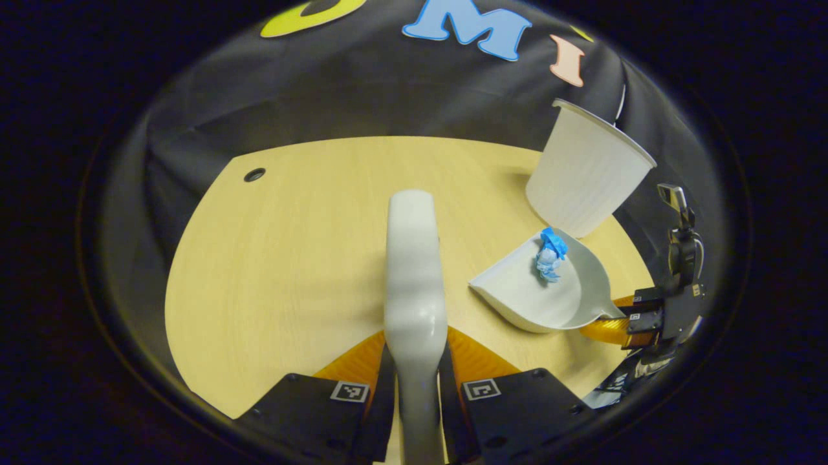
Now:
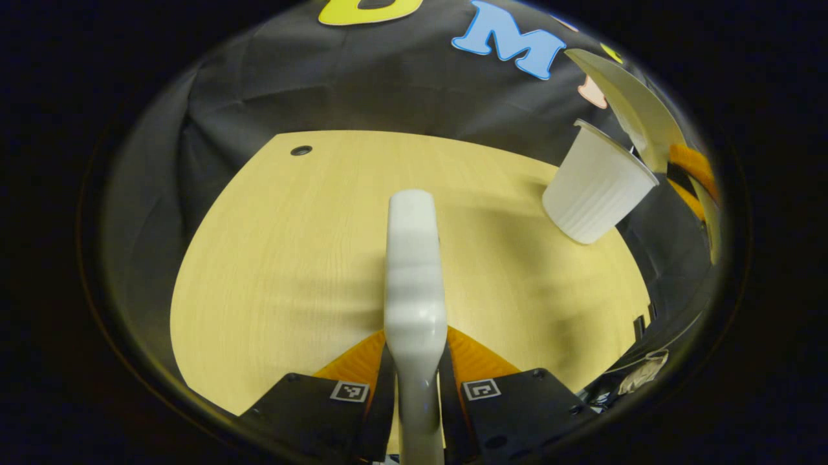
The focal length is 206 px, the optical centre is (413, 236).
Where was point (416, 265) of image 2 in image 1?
moved
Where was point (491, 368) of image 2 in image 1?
on the gripper
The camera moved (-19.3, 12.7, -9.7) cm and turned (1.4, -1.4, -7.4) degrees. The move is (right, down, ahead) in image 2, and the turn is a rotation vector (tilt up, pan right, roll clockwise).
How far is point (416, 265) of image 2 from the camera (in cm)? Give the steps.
Match in image 1: it moved, so can't triangulate
Estimated depth ≈ 12.3 cm
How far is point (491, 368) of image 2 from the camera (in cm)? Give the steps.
Match in image 1: it moves with the camera, so can't triangulate
Estimated depth ≈ 8.1 cm
